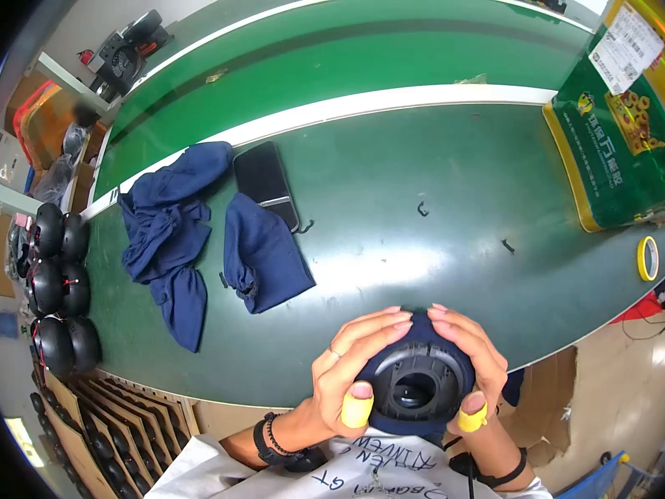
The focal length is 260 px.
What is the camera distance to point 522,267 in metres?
0.26

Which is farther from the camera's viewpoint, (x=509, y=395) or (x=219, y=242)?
(x=509, y=395)

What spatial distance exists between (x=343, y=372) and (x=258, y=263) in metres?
0.17

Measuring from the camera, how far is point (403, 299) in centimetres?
29.2

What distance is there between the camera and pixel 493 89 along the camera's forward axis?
30.4 cm

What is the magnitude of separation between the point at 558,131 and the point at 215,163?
0.55 metres

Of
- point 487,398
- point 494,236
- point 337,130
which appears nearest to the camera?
point 487,398

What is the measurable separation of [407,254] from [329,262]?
0.09 metres

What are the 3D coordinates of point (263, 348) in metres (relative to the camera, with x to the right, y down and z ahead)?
(-0.092, 0.131, 0.312)

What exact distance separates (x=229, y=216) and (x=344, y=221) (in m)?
0.14

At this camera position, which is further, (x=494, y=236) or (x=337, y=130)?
(x=337, y=130)

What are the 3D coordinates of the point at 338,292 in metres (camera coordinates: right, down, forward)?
(0.006, 0.052, 0.307)

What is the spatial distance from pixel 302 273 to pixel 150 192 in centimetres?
26.6

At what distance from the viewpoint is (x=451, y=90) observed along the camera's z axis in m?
0.31

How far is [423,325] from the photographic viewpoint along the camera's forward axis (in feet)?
0.68

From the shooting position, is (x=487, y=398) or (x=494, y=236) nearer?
(x=487, y=398)

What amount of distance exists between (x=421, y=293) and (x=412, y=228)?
0.08 m

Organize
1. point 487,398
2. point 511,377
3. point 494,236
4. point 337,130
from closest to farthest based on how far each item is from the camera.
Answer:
1. point 487,398
2. point 494,236
3. point 337,130
4. point 511,377

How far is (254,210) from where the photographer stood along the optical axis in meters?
0.30

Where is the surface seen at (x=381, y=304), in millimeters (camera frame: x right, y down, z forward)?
(57, 66, 295)

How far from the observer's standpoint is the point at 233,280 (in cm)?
28.6

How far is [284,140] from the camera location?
1.141ft

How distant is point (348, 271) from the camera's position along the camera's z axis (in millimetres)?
308
